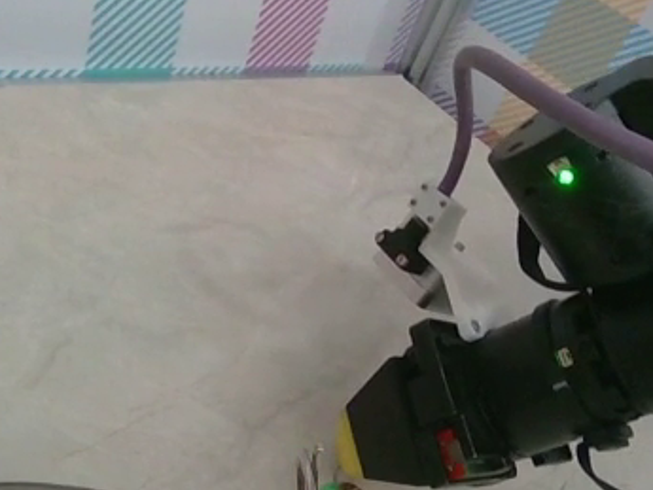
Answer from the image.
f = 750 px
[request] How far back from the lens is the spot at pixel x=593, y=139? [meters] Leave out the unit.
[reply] 0.230
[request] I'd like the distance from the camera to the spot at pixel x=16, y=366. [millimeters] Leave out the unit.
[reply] 365
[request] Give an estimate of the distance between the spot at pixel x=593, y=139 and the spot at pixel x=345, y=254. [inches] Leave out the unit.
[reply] 12.8
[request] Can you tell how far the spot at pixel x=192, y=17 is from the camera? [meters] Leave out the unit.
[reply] 0.684
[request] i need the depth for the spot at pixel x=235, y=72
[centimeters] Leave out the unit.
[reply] 76.0
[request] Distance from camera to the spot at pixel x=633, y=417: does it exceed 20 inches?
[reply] No
